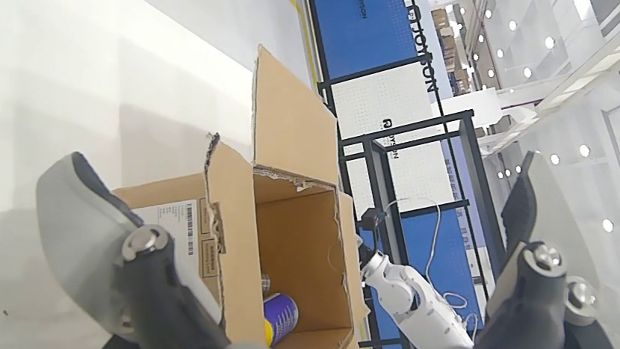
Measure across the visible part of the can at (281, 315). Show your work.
Physical span: about 6.2 cm
Endpoints: (279, 293), (283, 337)
Span in the image = sqrt((283 - 279)^2 + (337 - 293)^2) = 44 px
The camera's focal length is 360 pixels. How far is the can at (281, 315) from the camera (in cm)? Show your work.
Distance from the camera = focal length * physical span / span in the image = 360 * 6.2 / 44 = 50.7 cm
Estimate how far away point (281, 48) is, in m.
2.873
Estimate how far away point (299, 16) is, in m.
3.492
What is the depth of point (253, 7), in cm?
249.3
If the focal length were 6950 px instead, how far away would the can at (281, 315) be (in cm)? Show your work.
Distance from the camera = focal length * physical span / span in the image = 6950 * 6.2 / 44 = 979.3 cm
